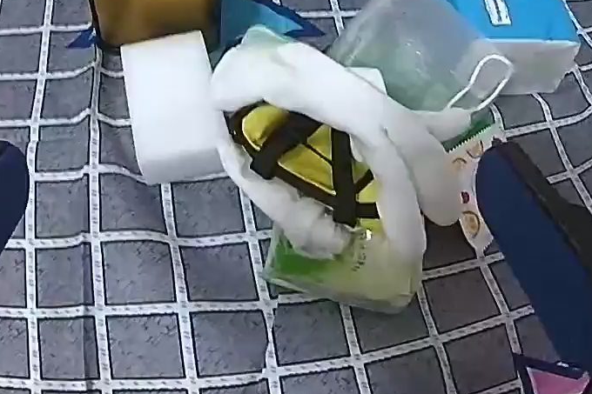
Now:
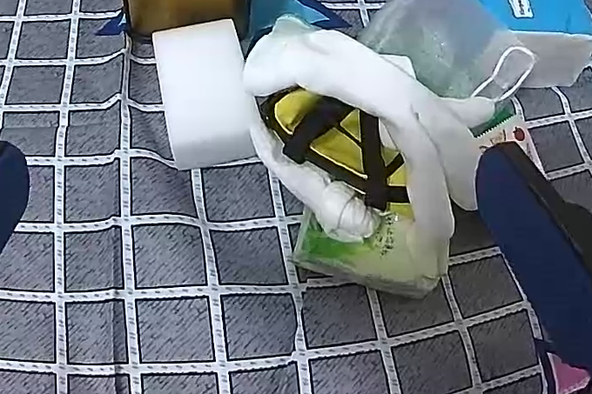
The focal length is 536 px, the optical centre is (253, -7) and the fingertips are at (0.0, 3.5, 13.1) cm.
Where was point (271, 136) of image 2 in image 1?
[238, 151]
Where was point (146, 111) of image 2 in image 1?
[116, 126]
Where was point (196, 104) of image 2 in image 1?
[164, 119]
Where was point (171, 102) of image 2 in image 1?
[139, 117]
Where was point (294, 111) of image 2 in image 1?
[262, 126]
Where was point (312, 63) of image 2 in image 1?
[279, 77]
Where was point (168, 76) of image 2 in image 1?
[136, 90]
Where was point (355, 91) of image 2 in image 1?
[323, 107]
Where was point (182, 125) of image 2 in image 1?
[149, 141]
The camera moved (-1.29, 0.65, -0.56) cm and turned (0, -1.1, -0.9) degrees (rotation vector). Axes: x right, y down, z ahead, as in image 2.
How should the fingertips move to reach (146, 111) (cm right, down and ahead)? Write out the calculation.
In image 1: (116, 126)
Lens distortion: too large to triangulate
Estimated depth: about 31.3 cm
Right of the camera: about -6.4 cm
Down from the camera: about 7.1 cm
Offset = (right, down, depth) - fingertips = (-6.4, 7.1, 31.3) - (0.0, 3.5, 13.1) = (-6.4, 3.6, 18.2) cm
Between the fingers? no
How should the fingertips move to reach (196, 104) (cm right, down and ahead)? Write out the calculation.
In image 1: (164, 119)
Lens distortion: too large to triangulate
Estimated depth: about 28.2 cm
Right of the camera = (x - centre x) * depth / focal length = (196 - 253) * 28.2 / 536 = -3.0 cm
Down from the camera = (y - centre y) * depth / focal length = (104 - (-7)) * 28.2 / 536 = 5.8 cm
Offset = (right, down, depth) - fingertips = (-3.0, 5.8, 28.2) - (0.0, 3.5, 13.1) = (-3.0, 2.3, 15.1) cm
Between the fingers? no
